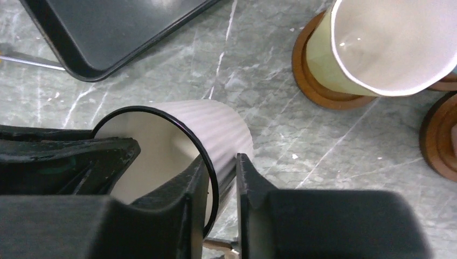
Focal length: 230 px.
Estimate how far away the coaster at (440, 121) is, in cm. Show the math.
True size ≈ 7.9 cm
Opposite edges: (438, 101), (438, 172)
Size in the image = 172 − 101 = 71 px
Depth = focal length × true size / size in the image = 230 × 7.9 / 71 = 25.6 cm
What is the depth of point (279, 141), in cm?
28.0
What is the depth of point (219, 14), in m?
0.265
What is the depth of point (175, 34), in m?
0.273
